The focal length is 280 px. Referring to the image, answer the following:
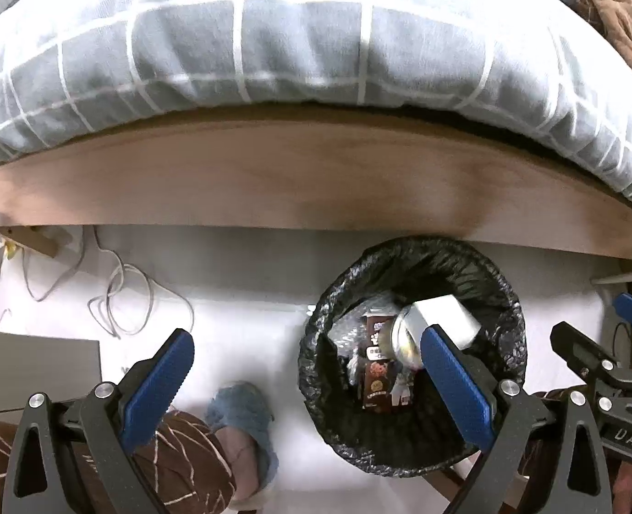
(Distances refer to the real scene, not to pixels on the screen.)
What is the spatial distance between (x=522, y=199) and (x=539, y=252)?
560mm

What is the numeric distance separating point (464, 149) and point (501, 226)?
16.0 cm

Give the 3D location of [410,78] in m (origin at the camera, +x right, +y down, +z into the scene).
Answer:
(0.036, -0.067, 0.086)

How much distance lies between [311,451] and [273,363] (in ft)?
0.64

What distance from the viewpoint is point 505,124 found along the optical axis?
0.353 ft

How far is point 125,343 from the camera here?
48.7 centimetres

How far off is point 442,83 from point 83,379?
76.1 centimetres

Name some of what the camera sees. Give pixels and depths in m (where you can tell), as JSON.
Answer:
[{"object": "metal can", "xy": [403, 339]}, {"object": "brown snack packet", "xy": [377, 380], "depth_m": 0.404}, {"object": "white box", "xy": [451, 314], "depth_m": 0.340}, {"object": "grey checked duvet", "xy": [263, 46], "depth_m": 0.082}, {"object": "black liner", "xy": [414, 440], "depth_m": 0.294}]

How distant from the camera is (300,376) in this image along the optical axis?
0.26 metres

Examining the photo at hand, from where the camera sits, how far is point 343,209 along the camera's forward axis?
0.26 metres

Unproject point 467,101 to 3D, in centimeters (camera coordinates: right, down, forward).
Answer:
(6.5, -6.6, 9.4)

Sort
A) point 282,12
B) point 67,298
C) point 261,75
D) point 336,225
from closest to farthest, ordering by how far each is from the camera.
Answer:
point 282,12 < point 261,75 < point 336,225 < point 67,298

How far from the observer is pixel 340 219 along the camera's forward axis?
275 millimetres

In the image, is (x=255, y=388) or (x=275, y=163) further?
(x=255, y=388)

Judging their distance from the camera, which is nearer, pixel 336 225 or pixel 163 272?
pixel 336 225

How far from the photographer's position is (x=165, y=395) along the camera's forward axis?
78 mm

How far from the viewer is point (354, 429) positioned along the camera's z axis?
0.29 m

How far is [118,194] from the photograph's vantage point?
0.22 meters
